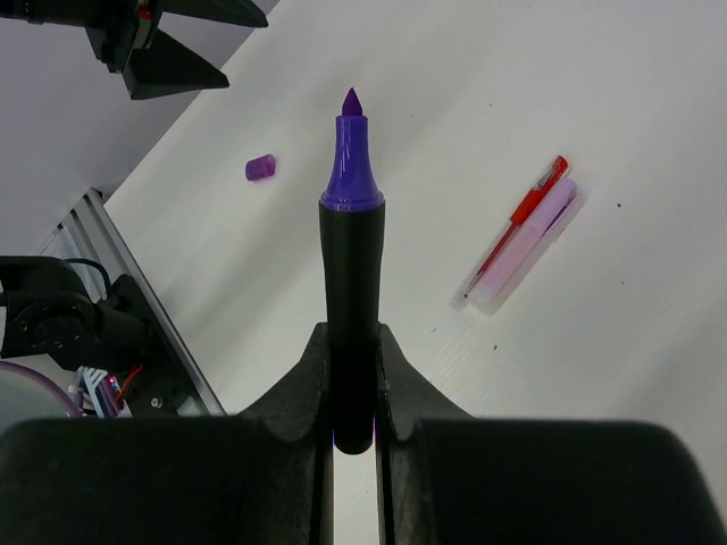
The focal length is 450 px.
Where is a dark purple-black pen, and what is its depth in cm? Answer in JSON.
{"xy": [352, 201], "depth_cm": 10.3}
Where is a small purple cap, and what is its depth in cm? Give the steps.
Pixel: (258, 169)
Endpoints: (245, 173), (275, 163)
Span in pixels = sqrt((275 - 245)**2 + (173 - 163)**2) = 32 px
True span ~ 3.6 cm
Distance from the camera = focal length * true span / span in pixels = 450 * 3.6 / 32 = 50.6 cm
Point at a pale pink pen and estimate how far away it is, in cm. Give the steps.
Pixel: (563, 192)
Endpoints: (475, 303), (573, 181)
Span in pixels = sqrt((573 - 475)**2 + (303 - 181)**2) = 156 px
True span ~ 11.4 cm
Distance from the camera = focal length * true span / span in pixels = 450 * 11.4 / 156 = 32.9 cm
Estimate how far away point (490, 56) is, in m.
0.420
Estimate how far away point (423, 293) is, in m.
0.364
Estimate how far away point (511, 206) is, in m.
0.357
